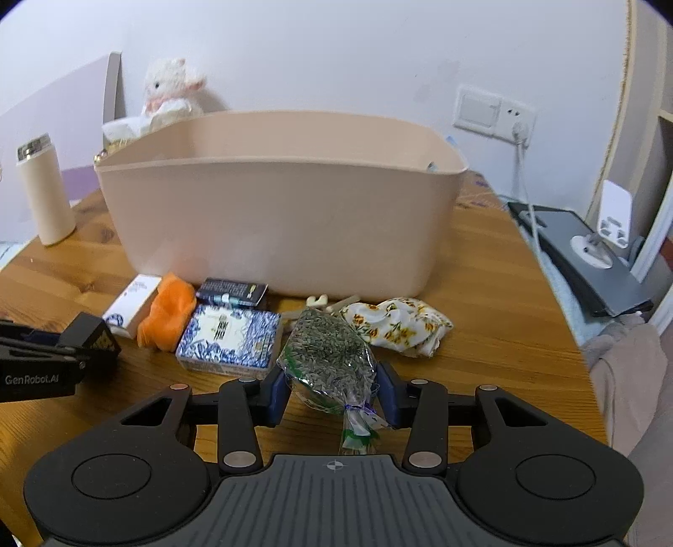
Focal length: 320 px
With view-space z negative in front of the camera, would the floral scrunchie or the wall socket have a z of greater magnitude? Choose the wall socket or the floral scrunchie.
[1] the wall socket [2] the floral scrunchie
[1]
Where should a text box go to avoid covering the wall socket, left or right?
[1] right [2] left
[2]
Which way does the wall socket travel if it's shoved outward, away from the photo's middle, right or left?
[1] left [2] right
[2]
